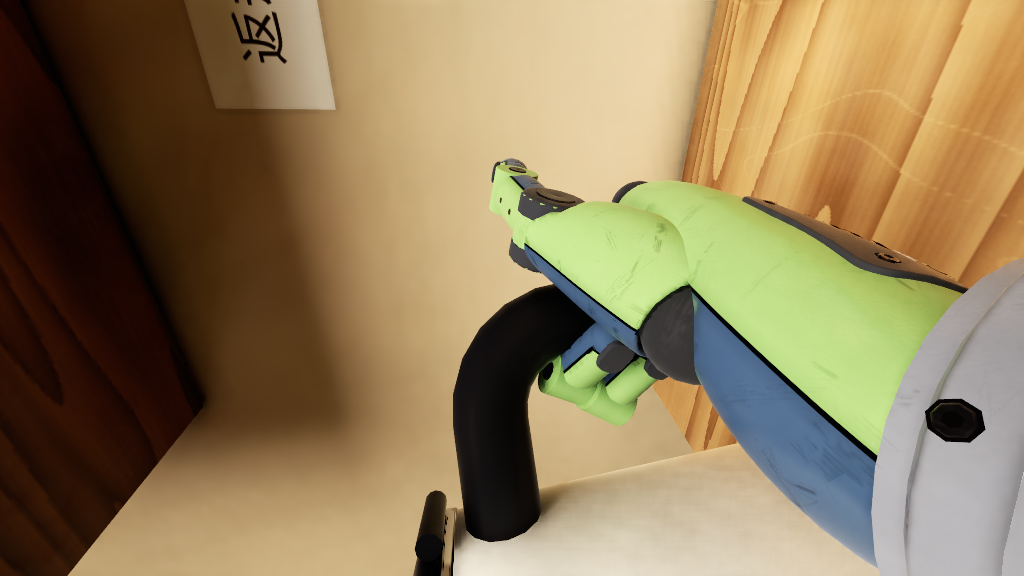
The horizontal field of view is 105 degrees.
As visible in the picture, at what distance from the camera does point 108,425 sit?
0.354 metres

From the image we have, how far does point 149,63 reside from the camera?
0.324 meters

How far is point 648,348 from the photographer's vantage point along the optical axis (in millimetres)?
82

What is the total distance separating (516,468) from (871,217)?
0.247 meters

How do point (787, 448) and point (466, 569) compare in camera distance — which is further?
point (466, 569)

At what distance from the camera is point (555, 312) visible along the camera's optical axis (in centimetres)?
11.9

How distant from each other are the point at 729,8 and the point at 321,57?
13.69 inches

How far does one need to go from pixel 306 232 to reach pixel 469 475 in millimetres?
366

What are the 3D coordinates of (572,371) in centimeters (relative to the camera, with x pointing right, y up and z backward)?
(1.8, -2.5, -11.8)

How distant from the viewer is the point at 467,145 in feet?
1.252

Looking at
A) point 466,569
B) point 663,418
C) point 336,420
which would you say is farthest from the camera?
point 663,418

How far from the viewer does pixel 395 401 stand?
0.513 metres

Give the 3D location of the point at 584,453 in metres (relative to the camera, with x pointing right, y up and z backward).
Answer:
(0.111, -0.253, -0.601)

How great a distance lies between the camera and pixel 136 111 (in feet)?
1.109

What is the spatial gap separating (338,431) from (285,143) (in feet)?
1.193

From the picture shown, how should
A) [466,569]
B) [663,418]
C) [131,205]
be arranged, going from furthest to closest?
[663,418] > [131,205] > [466,569]

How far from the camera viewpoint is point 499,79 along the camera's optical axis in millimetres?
359

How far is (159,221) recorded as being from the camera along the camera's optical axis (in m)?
0.380

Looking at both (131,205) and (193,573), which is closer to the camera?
(131,205)

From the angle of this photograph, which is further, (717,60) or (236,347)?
(236,347)

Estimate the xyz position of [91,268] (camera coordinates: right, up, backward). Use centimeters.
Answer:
(-36.7, 1.7, -34.3)

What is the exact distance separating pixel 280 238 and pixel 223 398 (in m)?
0.233

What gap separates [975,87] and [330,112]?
0.418 metres
